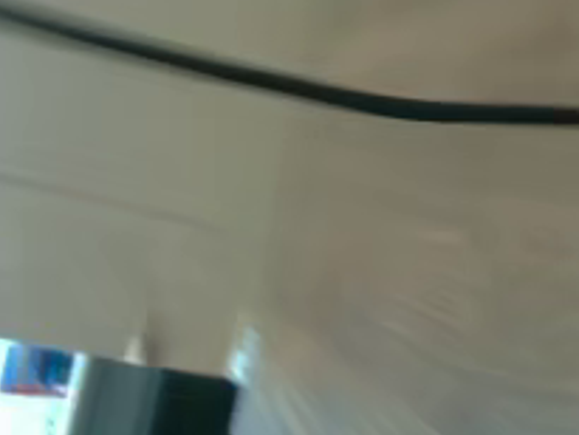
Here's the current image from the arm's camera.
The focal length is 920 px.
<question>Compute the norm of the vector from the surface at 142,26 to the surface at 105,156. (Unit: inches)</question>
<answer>Approximately 5.3in</answer>
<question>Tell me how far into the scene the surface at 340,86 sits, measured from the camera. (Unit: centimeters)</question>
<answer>Approximately 88.3cm</answer>
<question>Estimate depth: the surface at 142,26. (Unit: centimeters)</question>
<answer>Approximately 97.1cm</answer>
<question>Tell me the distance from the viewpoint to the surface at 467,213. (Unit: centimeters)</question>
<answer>Approximately 56.3cm</answer>
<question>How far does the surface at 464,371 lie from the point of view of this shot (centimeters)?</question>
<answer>Approximately 52.2cm</answer>
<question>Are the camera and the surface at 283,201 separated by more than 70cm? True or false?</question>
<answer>True</answer>
